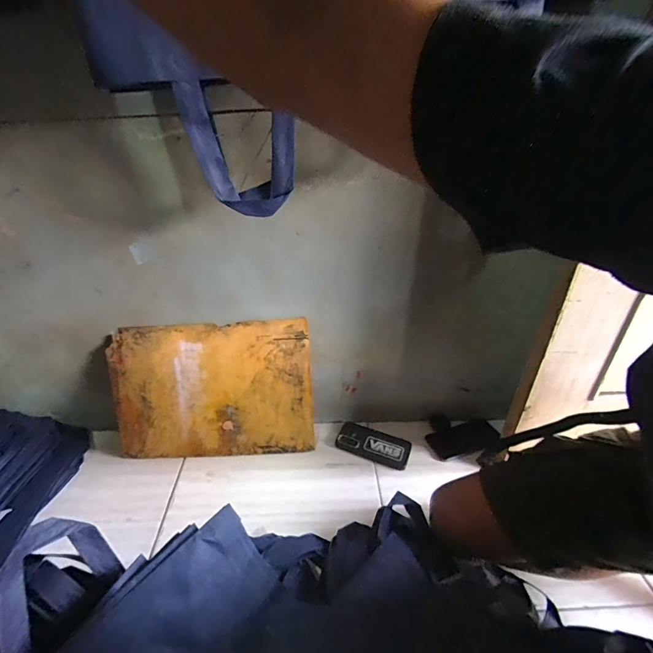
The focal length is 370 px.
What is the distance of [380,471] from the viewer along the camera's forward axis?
2.499 feet

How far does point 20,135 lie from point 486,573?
0.93 m

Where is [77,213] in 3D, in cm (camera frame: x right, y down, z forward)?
(-40.8, -18.4, 60.2)

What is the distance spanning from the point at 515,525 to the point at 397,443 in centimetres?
29.9

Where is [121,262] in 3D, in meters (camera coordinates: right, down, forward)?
(-0.363, -0.114, 0.651)

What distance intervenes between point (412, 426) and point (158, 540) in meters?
0.56

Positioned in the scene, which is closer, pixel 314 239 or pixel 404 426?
pixel 314 239

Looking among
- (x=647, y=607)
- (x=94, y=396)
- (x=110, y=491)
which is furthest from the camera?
(x=94, y=396)

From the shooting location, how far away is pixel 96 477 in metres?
0.73

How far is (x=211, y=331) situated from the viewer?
72.3 cm

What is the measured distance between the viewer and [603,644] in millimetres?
441

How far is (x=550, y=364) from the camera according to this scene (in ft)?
2.04

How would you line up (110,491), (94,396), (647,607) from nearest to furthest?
(647,607) → (110,491) → (94,396)

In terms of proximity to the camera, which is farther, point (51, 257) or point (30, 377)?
point (30, 377)

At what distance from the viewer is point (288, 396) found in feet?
2.50

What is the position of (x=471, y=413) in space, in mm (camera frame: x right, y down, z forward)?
(348, 211, 885)

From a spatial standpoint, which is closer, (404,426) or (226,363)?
(226,363)

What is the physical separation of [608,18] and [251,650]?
1.937ft

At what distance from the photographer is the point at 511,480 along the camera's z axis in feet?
1.86

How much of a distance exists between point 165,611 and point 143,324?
472 mm

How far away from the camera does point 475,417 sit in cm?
88.9

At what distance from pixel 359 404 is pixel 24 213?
28.45 inches

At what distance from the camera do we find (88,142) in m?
0.55
